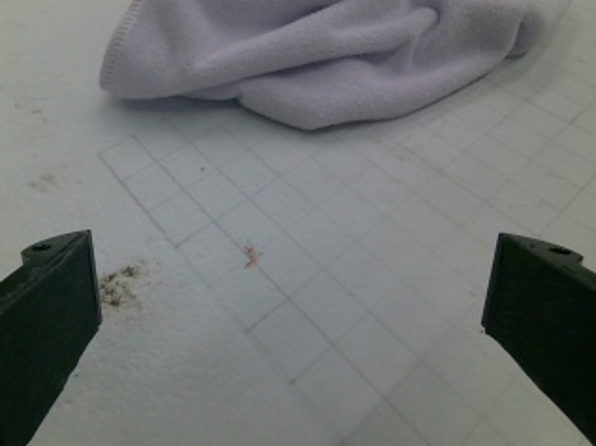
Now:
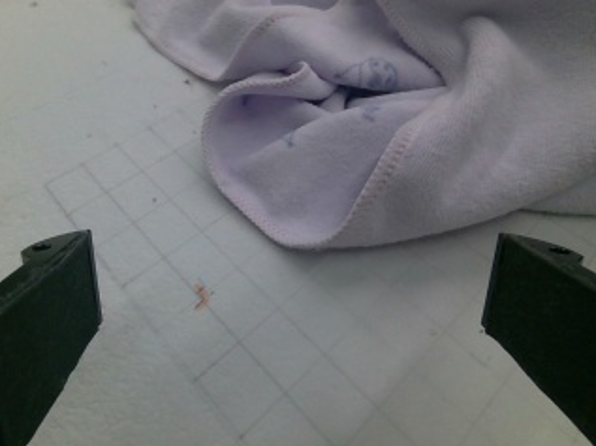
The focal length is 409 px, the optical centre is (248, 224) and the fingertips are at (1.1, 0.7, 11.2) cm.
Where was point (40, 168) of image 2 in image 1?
[93, 139]
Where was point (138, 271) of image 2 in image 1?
[190, 233]
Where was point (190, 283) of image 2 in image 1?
[240, 244]
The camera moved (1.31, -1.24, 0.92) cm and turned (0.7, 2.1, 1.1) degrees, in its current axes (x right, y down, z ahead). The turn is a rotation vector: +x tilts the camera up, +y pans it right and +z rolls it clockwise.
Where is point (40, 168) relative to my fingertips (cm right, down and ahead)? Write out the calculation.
Same point in image 1: (93, 139)
Lens distortion: small
Without the rotation = (93, 139) rotated by (-0.7, -2.1, -1.1) degrees = (74, 146)
Shift in x = 74 - 40 = 34 px
Pixels from centre = 74 - 248 = -174 px
Depth = (focal length · move right - pixels from centre · move ahead) / shift = (409 · 1.31 - (-174) · 0.92) / 34 = (535.79 - (-160.08)) / 34 = 695.87 / 34 = 20.5 cm
Right of the camera = (x - centre x) · depth / focal length = (40 - 248) · 20.5 / 409 = -10.4 cm
Down from the camera = (y - centre y) · depth / focal length = (168 - 224) · 20.5 / 409 = -2.8 cm
Offset = (right, down, depth) - fingertips = (-10.4, -2.8, 20.5) - (1.1, 0.7, 11.2) = (-11.5, -3.5, 9.3) cm
Between the fingers? no
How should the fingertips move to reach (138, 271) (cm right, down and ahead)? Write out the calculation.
Same point in image 1: (190, 233)
Lens distortion: small
Without the rotation = (190, 233) rotated by (-0.7, -2.1, -1.1) degrees = (175, 239)
Shift in x = 175 - 138 = 37 px
Pixels from centre = 175 - 248 = -73 px
Depth = (focal length · move right - pixels from centre · move ahead) / shift = (409 · 1.31 - (-73) · 0.92) / 37 = (535.79 - (-67.16)) / 37 = 602.95 / 37 = 16.3 cm
Right of the camera = (x - centre x) · depth / focal length = (138 - 248) · 16.3 / 409 = -4.4 cm
Down from the camera = (y - centre y) · depth / focal length = (271 - 224) · 16.3 / 409 = 1.9 cm
Offset = (right, down, depth) - fingertips = (-4.4, 1.9, 16.3) - (1.1, 0.7, 11.2) = (-5.5, 1.2, 5.1) cm
Between the fingers? no
